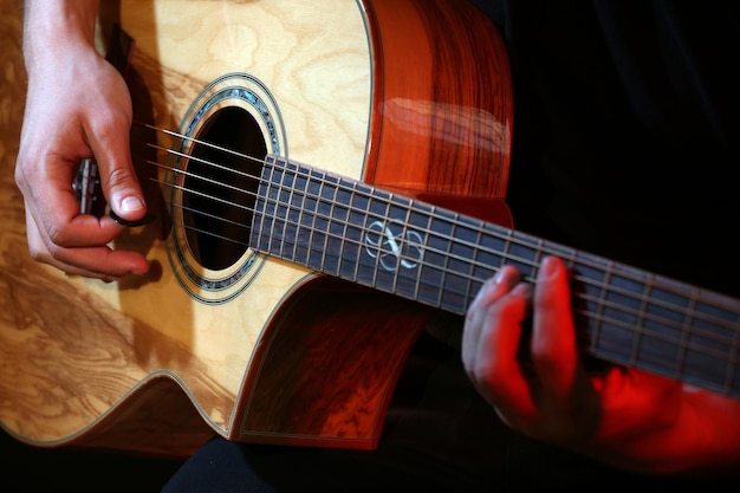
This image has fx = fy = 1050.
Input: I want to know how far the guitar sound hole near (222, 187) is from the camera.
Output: Looks like 63.3 centimeters.
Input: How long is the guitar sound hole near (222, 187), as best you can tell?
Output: 9.8 centimeters or so.
